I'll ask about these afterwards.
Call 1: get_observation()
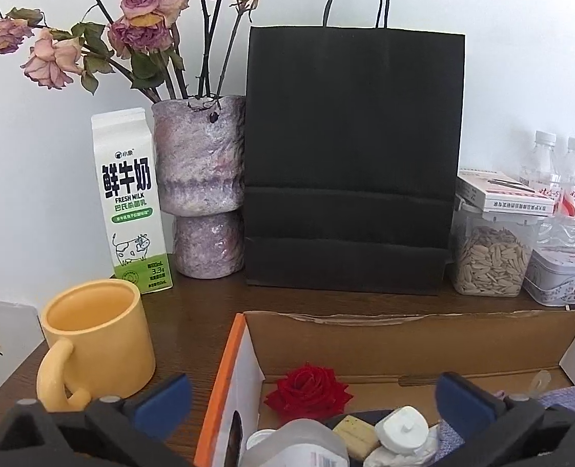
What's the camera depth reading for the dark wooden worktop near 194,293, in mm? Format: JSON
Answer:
{"value_mm": 474}
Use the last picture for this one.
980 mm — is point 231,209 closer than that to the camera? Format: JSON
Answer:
{"value": true}
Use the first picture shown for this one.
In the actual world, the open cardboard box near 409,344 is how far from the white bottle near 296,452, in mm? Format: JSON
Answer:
{"value_mm": 158}
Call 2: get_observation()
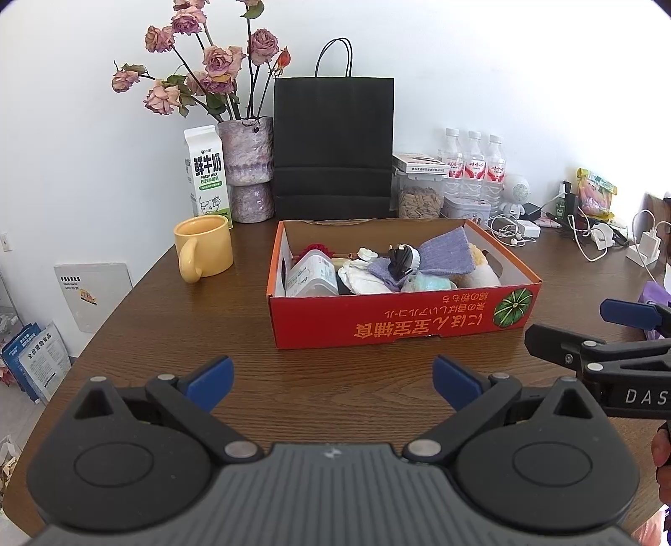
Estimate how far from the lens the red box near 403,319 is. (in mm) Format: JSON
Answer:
{"value_mm": 326}
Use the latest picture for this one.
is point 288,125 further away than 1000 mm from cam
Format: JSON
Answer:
{"value": false}
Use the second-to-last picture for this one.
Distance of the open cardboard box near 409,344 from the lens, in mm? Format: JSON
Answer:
{"value_mm": 291}
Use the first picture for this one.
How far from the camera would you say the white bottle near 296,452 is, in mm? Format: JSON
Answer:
{"value_mm": 167}
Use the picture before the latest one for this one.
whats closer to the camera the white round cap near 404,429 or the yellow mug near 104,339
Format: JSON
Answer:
{"value": "white round cap"}
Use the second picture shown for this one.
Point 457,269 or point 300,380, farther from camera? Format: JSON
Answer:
{"value": "point 457,269"}
